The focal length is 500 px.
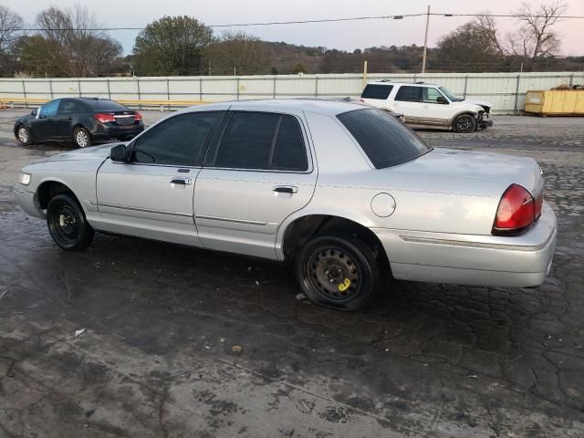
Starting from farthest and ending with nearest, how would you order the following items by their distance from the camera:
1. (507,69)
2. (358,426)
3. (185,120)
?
(507,69)
(185,120)
(358,426)

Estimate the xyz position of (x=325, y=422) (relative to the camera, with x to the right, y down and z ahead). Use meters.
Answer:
(0.18, 1.10, 2.71)

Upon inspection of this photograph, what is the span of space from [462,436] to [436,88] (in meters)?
17.9

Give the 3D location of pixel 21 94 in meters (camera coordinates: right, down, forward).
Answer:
(-21.33, -9.82, 39.47)

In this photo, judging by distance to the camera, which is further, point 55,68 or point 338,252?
point 55,68

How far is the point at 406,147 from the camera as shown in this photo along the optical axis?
14.1 feet

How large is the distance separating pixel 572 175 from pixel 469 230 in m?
7.65

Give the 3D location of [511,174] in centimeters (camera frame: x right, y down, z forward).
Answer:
(159, -32, 363)

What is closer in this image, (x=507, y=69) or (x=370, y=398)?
(x=370, y=398)

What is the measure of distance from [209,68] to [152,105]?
25.0 m

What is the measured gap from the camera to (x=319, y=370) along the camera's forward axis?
10.5 ft

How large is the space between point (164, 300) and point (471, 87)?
27.5 metres

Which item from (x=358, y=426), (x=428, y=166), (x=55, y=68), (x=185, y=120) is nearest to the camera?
(x=358, y=426)

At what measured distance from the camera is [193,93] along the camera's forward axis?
33969 millimetres

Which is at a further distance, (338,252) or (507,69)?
(507,69)

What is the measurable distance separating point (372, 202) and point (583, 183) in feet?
22.9

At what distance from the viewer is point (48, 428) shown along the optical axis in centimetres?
269

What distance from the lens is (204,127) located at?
14.8 feet

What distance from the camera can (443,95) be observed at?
61.0 feet

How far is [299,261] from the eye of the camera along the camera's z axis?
4.09 metres

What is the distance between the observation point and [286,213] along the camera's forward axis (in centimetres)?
393

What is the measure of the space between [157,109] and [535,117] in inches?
900

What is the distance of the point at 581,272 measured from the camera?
15.8 feet
